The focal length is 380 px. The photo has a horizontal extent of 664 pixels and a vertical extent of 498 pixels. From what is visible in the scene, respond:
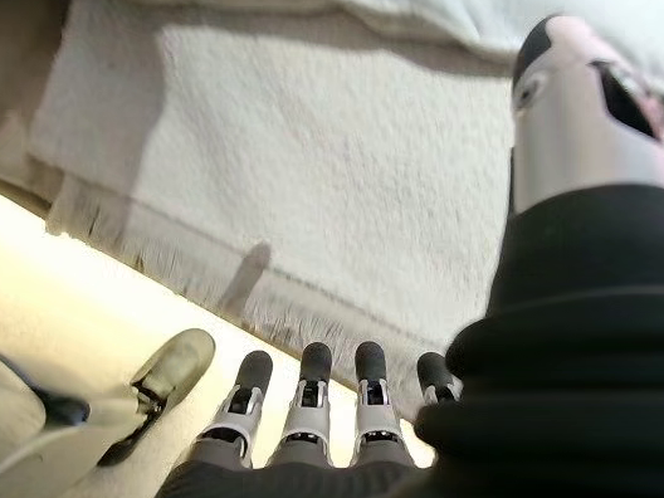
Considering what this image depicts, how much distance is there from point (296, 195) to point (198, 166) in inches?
3.06

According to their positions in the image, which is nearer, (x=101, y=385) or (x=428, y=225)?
(x=428, y=225)

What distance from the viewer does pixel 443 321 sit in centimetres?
31.6

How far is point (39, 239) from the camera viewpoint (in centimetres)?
47.5

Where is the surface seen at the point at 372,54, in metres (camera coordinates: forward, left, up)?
(0.283, -0.029, 0.139)

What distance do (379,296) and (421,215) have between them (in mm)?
73

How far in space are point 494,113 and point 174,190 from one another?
0.816 feet

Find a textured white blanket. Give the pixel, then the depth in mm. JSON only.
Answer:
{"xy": [318, 195], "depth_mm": 301}

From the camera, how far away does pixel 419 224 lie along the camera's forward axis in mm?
303

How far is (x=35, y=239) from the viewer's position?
474 millimetres

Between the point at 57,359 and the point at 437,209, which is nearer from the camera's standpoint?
the point at 437,209

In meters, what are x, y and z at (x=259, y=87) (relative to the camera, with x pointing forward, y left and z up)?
(0.289, 0.053, 0.118)

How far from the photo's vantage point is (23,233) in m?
0.471

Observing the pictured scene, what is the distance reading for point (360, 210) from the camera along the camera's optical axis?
0.992 ft

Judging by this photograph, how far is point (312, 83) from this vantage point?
28.8cm

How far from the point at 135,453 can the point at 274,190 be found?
366 millimetres

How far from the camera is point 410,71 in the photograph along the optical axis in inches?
11.22
